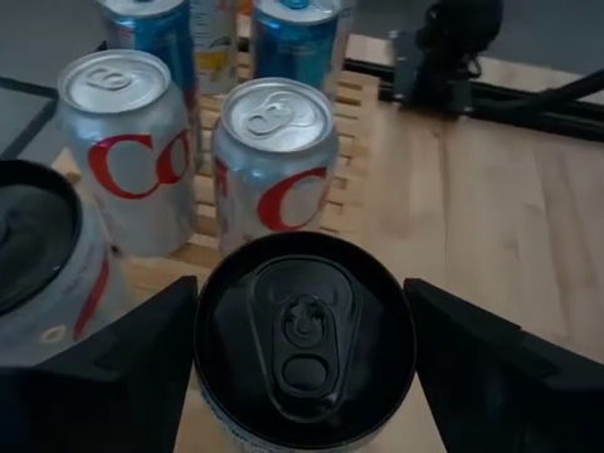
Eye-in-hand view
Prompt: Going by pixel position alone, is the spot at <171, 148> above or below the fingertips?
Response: above

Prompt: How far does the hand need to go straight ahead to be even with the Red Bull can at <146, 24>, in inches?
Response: 5.8 inches

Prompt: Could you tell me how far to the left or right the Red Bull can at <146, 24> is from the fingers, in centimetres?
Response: 8.0 centimetres left

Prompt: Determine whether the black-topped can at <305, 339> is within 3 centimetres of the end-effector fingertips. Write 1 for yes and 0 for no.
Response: 1

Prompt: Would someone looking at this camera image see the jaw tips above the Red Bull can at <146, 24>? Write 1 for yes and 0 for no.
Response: 0

